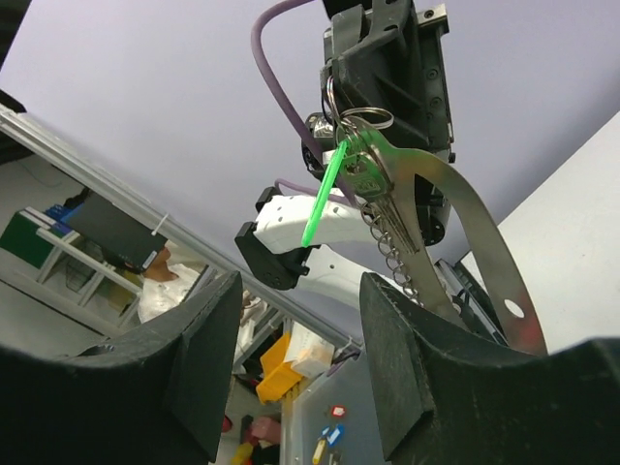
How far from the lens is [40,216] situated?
2511 millimetres

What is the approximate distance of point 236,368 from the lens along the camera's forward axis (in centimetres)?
151.9

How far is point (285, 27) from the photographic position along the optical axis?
64.1 cm

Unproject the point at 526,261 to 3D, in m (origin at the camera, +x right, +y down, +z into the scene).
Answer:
(0.378, 0.052, 0.655)

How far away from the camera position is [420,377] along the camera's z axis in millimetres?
73

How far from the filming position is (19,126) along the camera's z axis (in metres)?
0.670

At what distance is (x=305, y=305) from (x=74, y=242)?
7.500ft

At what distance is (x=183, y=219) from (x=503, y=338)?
0.625 m

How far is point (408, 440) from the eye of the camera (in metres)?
0.082

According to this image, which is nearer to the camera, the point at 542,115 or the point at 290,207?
the point at 290,207

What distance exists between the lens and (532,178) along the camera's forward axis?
77.8 cm

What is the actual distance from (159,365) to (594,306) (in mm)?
616

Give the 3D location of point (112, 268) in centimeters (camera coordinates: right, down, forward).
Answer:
(-136.4, 26.2, 264.9)

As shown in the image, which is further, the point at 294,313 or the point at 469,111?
the point at 294,313

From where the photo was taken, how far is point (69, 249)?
2479 millimetres

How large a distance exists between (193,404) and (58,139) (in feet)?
2.572

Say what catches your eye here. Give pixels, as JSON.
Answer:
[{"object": "keyring", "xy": [360, 120]}, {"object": "curved silver metal strip", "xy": [463, 208]}]

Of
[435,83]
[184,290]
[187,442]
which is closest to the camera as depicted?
[187,442]
